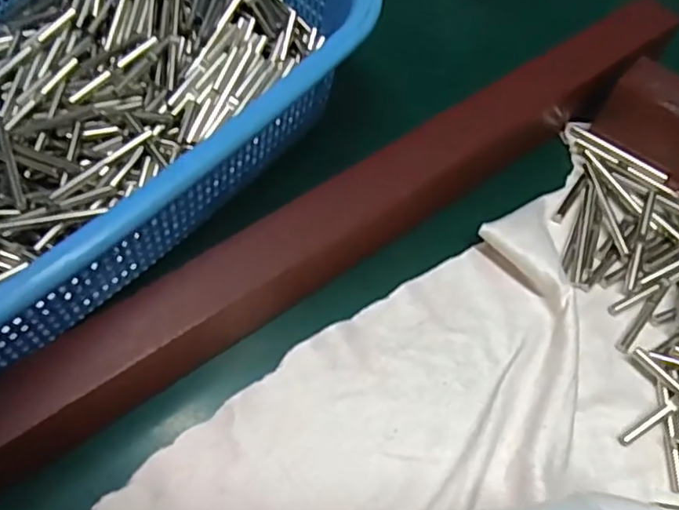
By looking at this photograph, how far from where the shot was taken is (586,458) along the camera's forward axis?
0.818 feet

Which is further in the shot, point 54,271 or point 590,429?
point 590,429

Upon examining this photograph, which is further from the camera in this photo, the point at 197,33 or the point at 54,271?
the point at 197,33

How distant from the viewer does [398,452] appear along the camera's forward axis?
0.800 feet

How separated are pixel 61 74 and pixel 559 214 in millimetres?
256

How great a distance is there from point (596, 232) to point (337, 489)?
17.7 cm

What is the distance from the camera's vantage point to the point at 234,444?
24.1 cm

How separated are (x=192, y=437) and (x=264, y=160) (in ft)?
0.426

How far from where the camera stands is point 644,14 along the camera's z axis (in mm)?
324

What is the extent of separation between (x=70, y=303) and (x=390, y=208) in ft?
0.461

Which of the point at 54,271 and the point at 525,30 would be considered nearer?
the point at 54,271

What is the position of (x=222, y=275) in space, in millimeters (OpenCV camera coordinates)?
(-46, 8, 238)

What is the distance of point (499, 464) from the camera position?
244mm

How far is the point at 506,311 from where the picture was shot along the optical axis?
280mm

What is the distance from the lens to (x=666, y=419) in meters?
0.254

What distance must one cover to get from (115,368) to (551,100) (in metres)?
0.241

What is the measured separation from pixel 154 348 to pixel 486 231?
0.156 metres

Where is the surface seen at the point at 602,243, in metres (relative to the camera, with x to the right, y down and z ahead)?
(0.128, -0.005, 0.301)

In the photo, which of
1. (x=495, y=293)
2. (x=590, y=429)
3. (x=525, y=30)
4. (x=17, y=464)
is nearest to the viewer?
(x=17, y=464)

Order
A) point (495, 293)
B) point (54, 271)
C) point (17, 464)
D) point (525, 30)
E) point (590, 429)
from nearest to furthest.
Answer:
point (54, 271)
point (17, 464)
point (590, 429)
point (495, 293)
point (525, 30)

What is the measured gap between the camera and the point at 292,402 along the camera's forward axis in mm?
252

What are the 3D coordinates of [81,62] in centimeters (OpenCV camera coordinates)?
(-13.1, -9.7, 31.3)

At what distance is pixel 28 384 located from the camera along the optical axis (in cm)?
20.7
